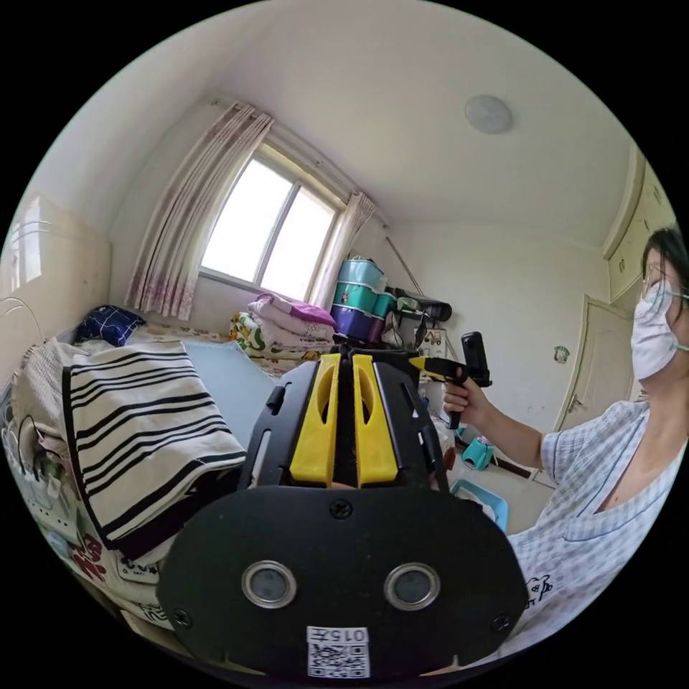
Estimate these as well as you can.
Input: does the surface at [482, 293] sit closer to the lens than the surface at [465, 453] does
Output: no
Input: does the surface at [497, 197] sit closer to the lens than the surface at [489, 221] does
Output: yes
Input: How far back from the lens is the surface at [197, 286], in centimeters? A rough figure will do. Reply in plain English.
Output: The depth is 179 centimetres.
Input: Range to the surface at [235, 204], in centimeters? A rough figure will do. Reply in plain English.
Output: It's about 188 centimetres away.
